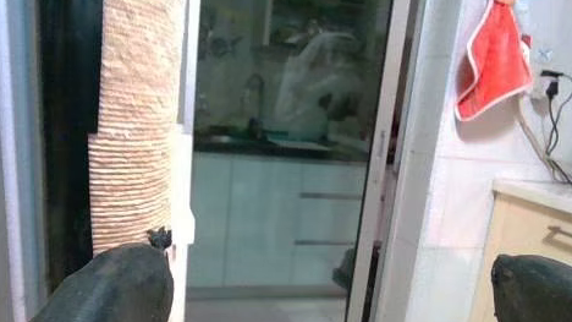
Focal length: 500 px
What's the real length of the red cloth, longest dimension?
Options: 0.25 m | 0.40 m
0.25 m
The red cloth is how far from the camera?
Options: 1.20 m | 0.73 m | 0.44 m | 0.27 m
1.20 m
